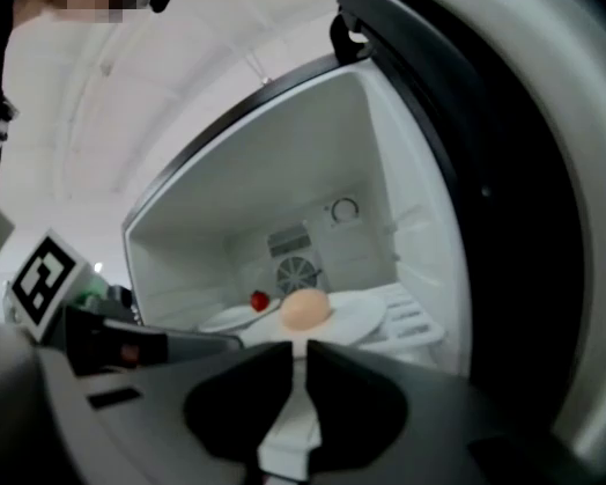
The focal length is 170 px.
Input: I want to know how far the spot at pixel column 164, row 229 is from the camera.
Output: about 9.2 inches
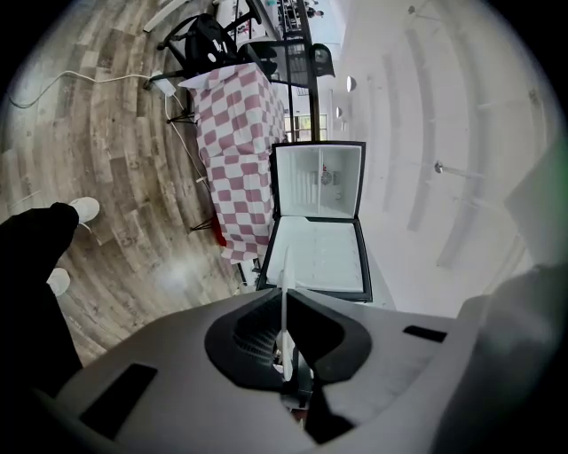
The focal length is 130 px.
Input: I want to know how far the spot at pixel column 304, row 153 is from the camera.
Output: about 31.1 inches
